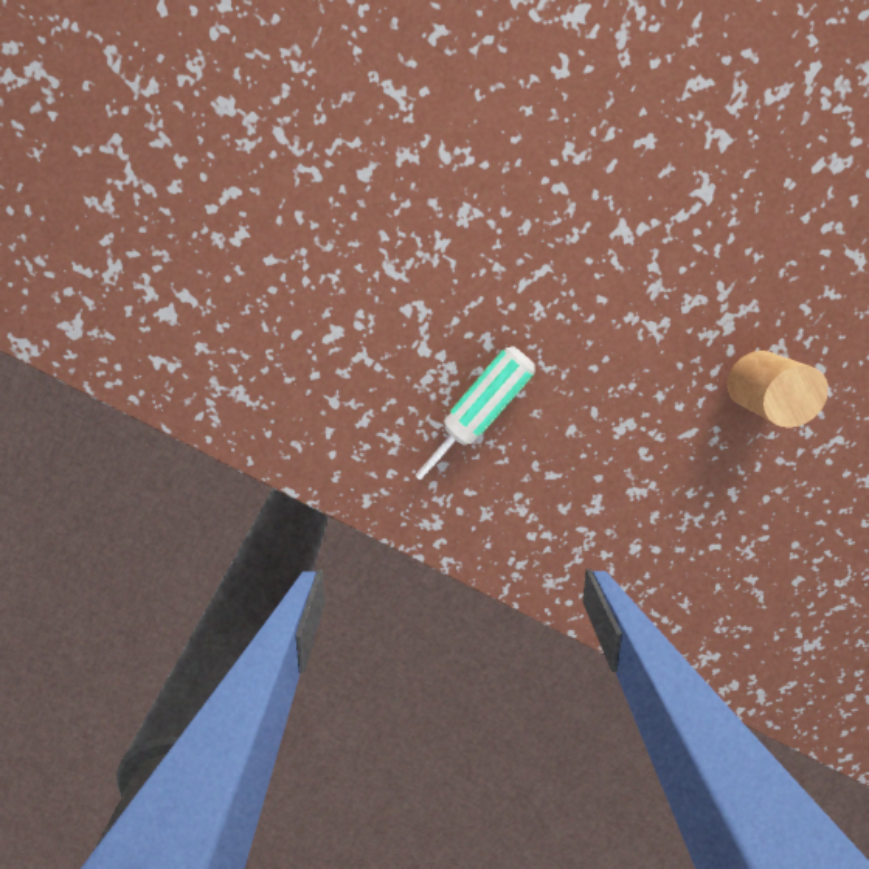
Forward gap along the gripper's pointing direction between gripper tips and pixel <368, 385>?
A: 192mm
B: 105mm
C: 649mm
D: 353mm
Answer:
A
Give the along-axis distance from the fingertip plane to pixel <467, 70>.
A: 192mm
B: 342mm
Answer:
A
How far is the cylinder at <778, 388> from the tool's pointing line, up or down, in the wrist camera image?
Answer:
Up 11mm.
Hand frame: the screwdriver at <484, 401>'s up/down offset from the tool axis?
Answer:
Up 1mm.
